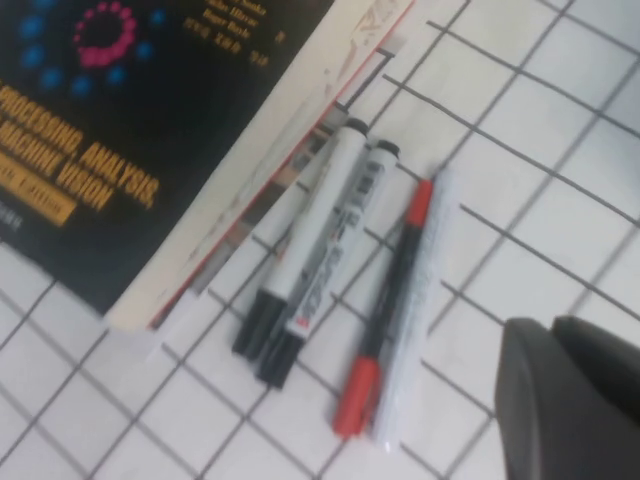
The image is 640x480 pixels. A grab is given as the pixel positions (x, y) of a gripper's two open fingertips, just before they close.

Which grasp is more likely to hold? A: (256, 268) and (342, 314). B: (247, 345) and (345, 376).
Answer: A

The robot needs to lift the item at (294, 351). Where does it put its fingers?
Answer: [[255, 272], [342, 309]]

